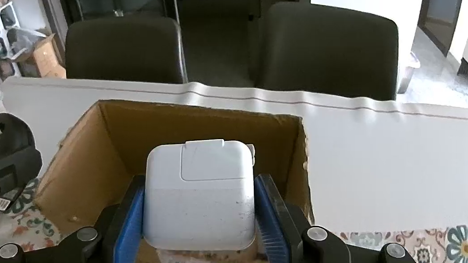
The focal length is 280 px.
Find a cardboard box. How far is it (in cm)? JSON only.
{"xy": [36, 64], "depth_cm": 157.5}
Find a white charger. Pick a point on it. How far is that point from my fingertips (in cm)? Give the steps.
Where the fingertips would meet: pixel (203, 186), depth ≈ 12.9 cm
White charger: pixel (197, 183), depth ≈ 9.9 cm
Ahead = object depth - fingertip depth = 9.9 - 12.9 = -3.0 cm
Right of the fingertips ≈ -0.2 cm
Down from the fingertips ≈ -1.0 cm
Total distance = √(ahead² + right² + down²) = √((-3.0)² + (-0.2)² + (-1.0)²) = 3.2 cm
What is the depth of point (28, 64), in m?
1.589
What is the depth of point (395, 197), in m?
0.319
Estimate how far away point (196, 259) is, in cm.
16.9
